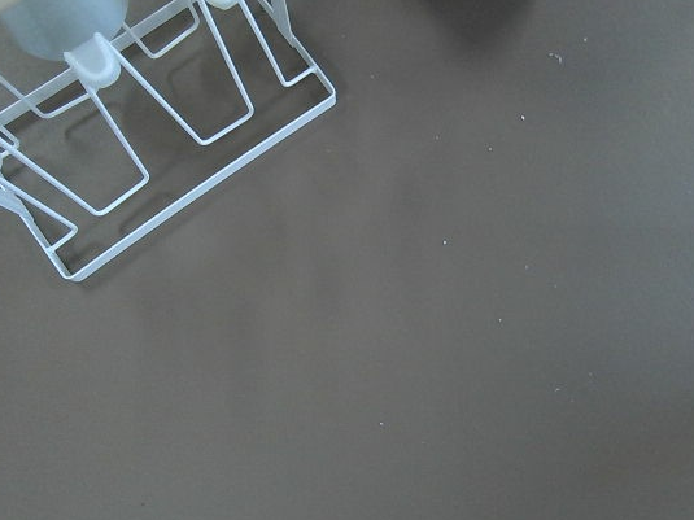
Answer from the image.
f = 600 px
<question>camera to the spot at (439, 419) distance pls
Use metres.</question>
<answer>The depth is 0.403 metres.</answer>
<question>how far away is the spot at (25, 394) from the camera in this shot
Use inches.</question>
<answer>The camera is 16.1 inches from the spot at (25, 394).</answer>
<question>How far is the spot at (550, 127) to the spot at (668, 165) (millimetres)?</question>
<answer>It comes to 89 millimetres.</answer>
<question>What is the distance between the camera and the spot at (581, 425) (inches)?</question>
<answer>Depth: 15.8 inches.</answer>
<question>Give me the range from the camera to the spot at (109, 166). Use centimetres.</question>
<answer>The camera is 43.7 centimetres from the spot at (109, 166).</answer>
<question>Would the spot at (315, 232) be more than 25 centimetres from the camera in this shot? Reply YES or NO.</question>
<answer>YES</answer>
